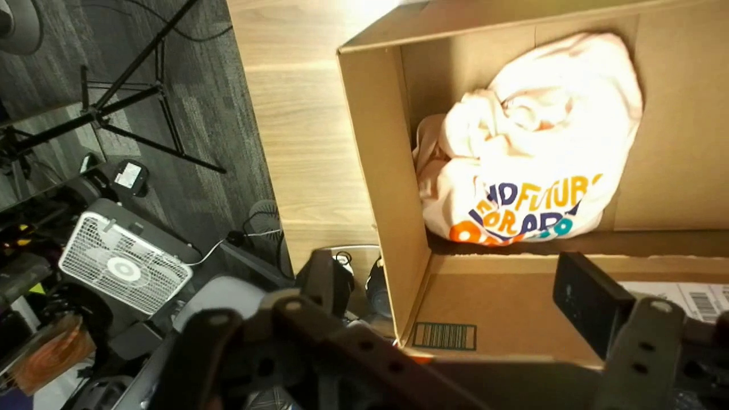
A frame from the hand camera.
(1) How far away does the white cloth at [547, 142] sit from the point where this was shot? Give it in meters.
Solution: Approximately 0.524 meters
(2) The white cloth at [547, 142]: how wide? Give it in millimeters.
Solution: Approximately 238 millimeters
